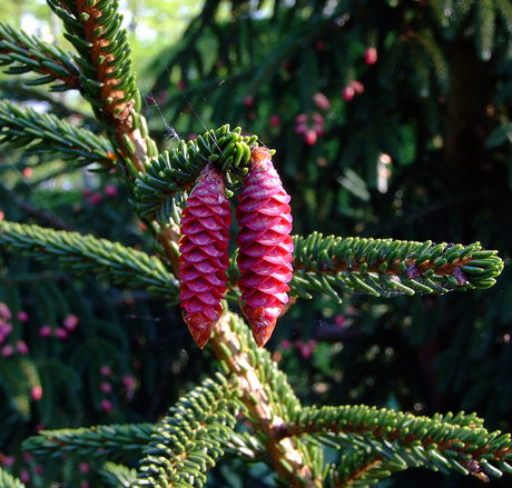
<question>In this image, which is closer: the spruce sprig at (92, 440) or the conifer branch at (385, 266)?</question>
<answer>the conifer branch</answer>
